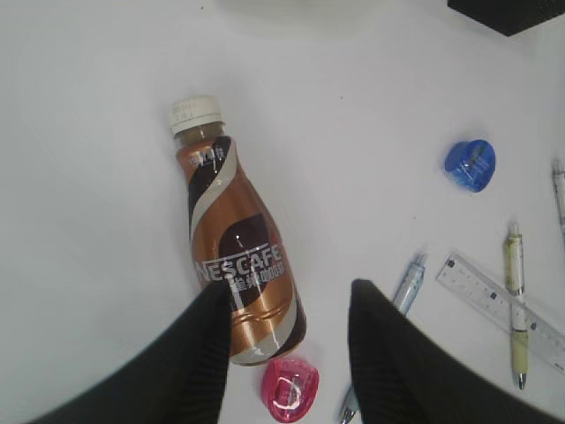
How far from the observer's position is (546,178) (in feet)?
1.329

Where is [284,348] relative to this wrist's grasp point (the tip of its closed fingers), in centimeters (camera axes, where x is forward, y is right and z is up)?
(14.1, -0.1, -5.9)

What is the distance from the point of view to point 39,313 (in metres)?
0.268

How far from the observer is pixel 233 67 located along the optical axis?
1.015ft

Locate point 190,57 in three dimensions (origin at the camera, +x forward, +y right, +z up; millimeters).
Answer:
(300, -64, 96)

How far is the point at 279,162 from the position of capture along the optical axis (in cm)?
32.0

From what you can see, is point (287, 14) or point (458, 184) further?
point (458, 184)

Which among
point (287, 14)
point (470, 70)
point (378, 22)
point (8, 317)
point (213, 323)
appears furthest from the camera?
point (470, 70)

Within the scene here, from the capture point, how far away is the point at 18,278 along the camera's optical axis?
265 millimetres

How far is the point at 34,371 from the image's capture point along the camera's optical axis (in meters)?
0.267

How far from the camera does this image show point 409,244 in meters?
0.357

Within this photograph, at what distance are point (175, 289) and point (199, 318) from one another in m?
0.211

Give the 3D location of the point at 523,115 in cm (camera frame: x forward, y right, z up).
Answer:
(39.6, 21.7, 7.4)

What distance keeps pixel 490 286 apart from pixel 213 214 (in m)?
0.260

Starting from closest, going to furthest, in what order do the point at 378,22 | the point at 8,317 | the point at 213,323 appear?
the point at 213,323, the point at 8,317, the point at 378,22

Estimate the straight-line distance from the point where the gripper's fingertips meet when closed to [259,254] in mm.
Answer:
136

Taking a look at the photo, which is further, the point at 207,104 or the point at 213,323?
the point at 207,104

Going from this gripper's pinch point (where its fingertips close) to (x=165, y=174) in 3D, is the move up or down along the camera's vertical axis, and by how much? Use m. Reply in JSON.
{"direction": "up", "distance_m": 0.047}

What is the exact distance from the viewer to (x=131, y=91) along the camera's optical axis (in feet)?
0.941

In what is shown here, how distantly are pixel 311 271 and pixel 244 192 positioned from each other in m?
0.098

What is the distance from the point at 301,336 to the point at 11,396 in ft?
0.583

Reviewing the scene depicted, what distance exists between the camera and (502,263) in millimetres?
389

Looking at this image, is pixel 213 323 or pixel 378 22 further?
pixel 378 22

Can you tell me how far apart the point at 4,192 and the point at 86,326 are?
0.096 meters

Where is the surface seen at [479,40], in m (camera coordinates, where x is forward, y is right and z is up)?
(0.381, 0.171, 0.137)

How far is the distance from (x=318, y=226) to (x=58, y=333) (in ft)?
0.612

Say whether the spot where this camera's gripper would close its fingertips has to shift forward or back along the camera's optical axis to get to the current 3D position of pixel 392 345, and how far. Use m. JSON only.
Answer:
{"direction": "back", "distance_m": 0.036}
